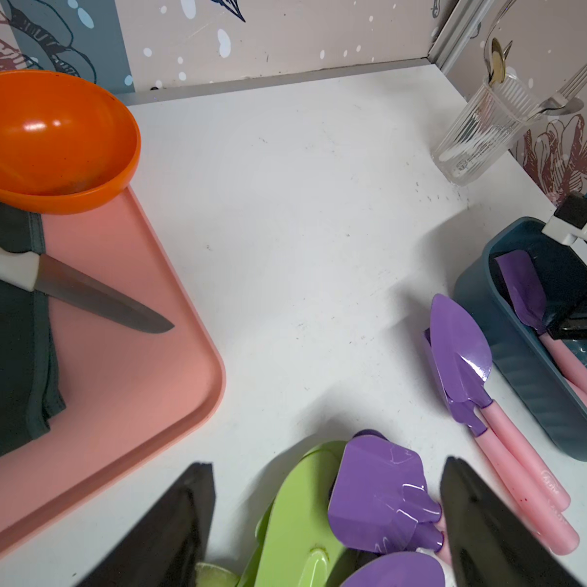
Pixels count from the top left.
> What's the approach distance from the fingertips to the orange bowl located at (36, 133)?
~213 mm
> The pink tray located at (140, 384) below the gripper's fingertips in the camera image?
no
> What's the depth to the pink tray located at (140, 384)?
~234 mm
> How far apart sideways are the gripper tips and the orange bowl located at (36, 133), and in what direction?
224 mm to the left
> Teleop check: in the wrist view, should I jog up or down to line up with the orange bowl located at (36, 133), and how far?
73 mm up
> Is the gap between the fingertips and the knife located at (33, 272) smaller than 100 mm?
no
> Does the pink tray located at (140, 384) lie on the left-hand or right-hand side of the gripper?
left
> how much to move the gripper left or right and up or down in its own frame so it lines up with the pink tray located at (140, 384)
134 mm to the left; 76 mm down
